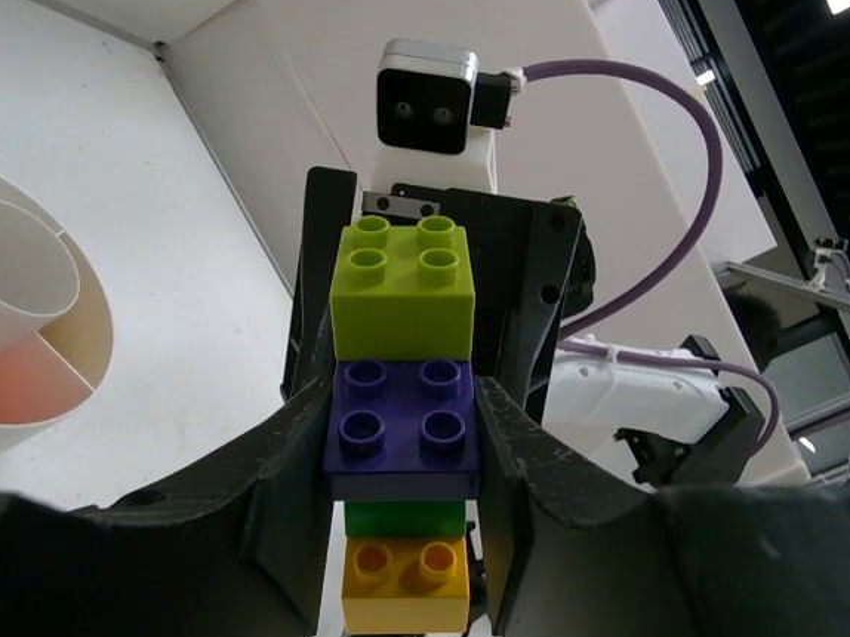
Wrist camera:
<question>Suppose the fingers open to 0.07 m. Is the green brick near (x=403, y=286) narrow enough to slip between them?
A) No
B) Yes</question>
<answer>B) Yes</answer>
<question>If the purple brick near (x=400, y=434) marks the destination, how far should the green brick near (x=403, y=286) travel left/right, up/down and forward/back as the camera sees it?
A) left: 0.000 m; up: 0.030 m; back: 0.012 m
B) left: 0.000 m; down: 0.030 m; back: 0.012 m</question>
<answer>B) left: 0.000 m; down: 0.030 m; back: 0.012 m</answer>
